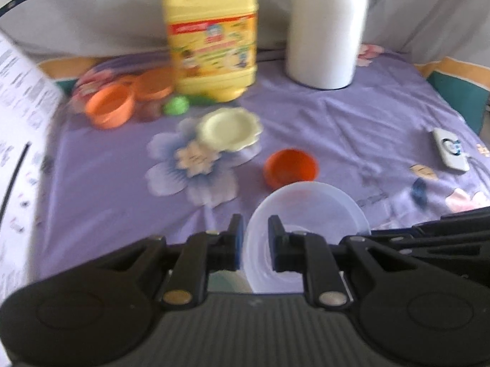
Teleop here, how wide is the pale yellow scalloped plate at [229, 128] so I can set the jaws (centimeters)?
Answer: 10.7 cm.
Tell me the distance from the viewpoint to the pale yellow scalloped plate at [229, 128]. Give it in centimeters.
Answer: 42.2 cm.
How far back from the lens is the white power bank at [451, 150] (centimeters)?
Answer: 37.4 cm.
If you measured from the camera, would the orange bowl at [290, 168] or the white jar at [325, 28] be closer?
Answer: The orange bowl.
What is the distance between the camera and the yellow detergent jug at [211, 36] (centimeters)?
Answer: 39.7 cm.
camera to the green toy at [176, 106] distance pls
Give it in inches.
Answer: 17.0 in.
